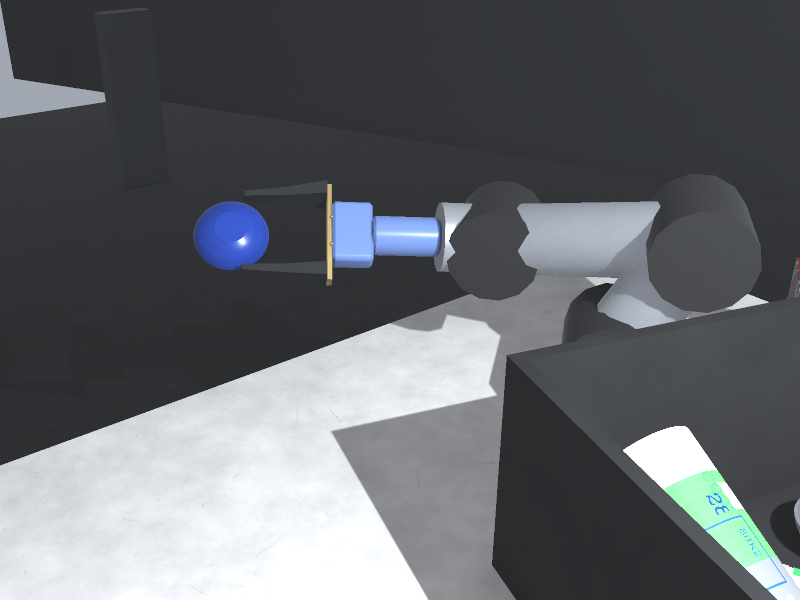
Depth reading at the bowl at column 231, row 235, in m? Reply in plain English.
I'd say 1.014 m.
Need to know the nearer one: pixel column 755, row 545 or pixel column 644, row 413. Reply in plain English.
Closer: pixel column 755, row 545
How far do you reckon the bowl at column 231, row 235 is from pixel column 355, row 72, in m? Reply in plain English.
Close to 3.398 m.
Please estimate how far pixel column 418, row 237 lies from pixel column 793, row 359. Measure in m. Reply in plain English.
My estimate is 0.411 m.
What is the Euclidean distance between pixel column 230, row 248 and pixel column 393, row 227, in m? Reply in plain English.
Straight line: 0.183 m.
